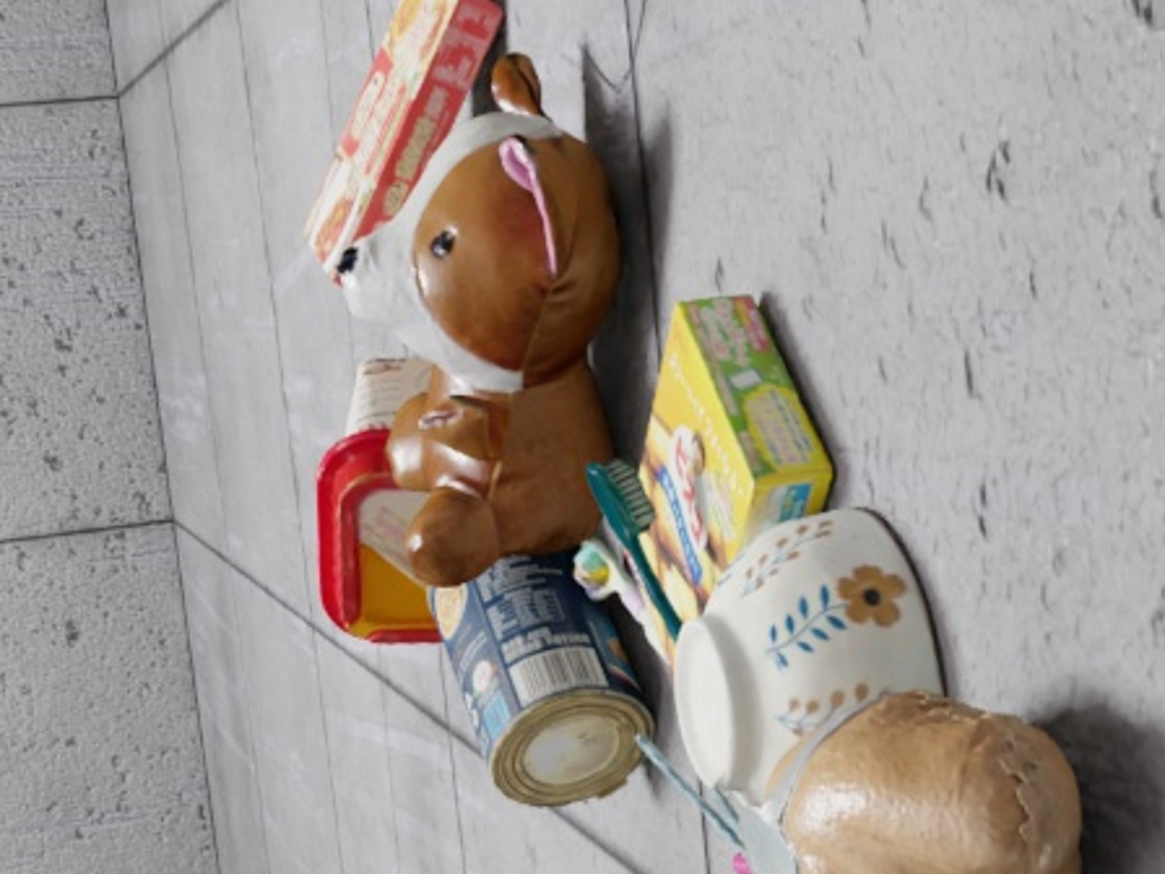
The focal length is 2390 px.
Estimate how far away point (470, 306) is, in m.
0.92
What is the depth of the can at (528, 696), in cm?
105.3
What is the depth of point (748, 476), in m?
0.84
